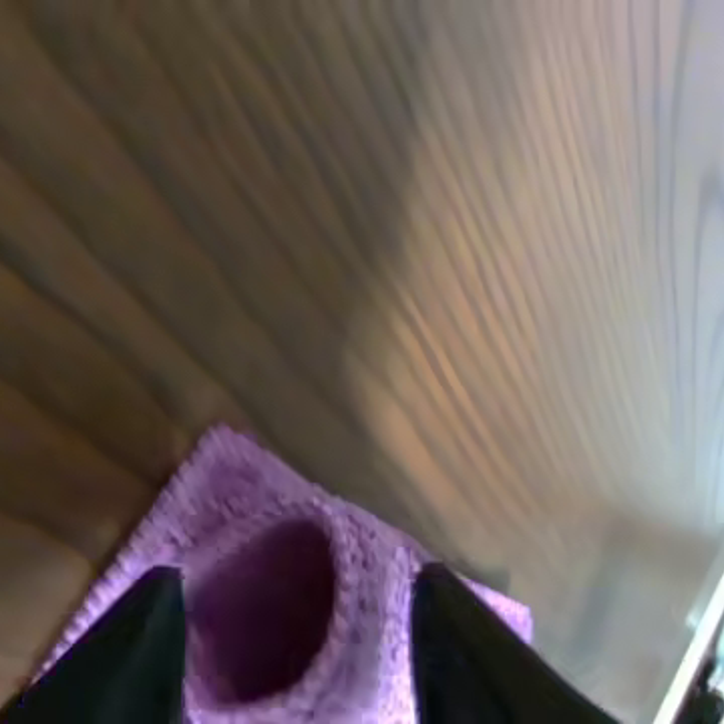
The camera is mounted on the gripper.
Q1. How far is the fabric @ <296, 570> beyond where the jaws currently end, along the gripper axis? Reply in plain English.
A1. Still 0.019 m.

